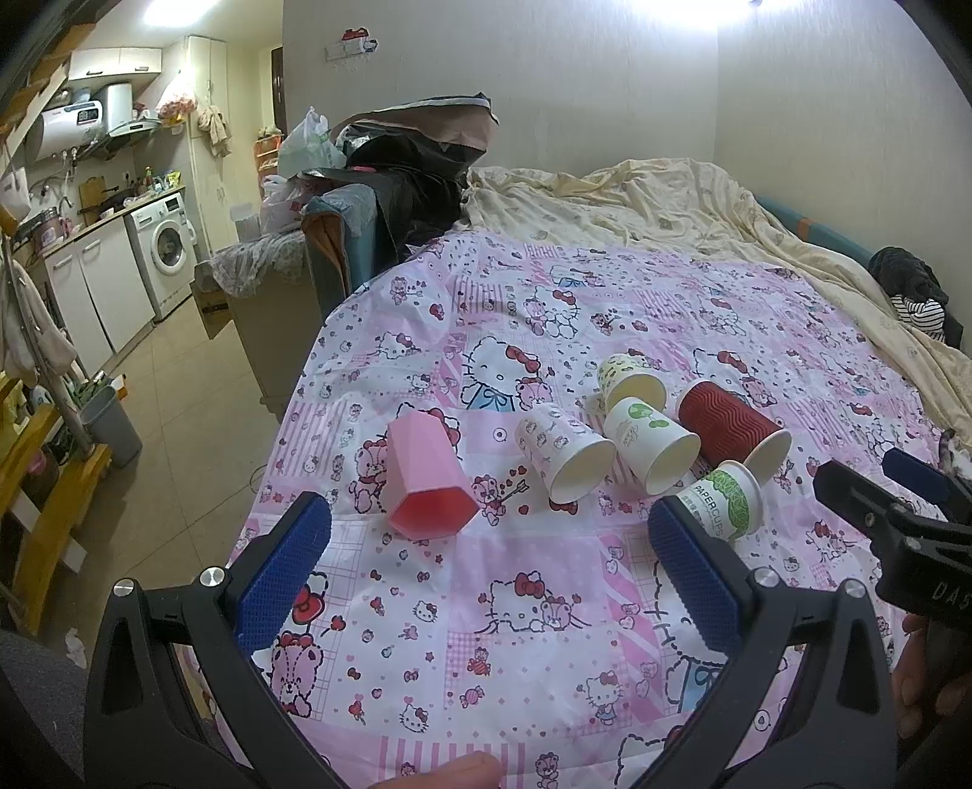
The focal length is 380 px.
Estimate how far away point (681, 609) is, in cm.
21.9
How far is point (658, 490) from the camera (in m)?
0.314
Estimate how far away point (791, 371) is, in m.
0.456
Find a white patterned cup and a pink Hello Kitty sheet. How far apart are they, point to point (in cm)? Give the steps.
White patterned cup: at (571, 459), depth ~ 27.8 cm
Pink Hello Kitty sheet: at (538, 639), depth ~ 21.4 cm
Offset in the image plane ~ 12.2 cm
Depth offset = 27.8 - 21.4 = 6.4 cm
Straight-line distance = sqrt(offset in the image plane**2 + depth offset**2) = sqrt(12.2**2 + 6.4**2) = 13.8 cm
